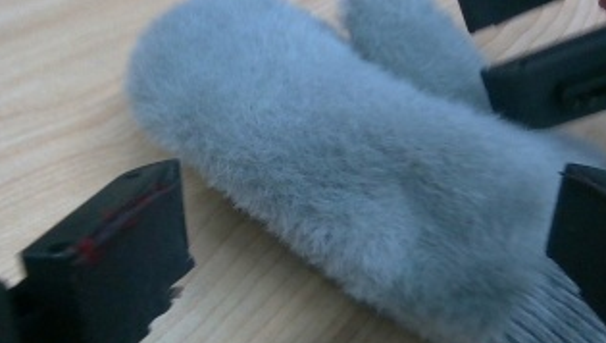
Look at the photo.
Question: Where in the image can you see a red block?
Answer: can't see any red block

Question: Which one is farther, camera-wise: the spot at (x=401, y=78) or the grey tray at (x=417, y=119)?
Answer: not in the image

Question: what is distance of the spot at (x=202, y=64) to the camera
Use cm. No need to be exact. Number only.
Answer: 14

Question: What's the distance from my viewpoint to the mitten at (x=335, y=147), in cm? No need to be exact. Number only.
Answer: 12

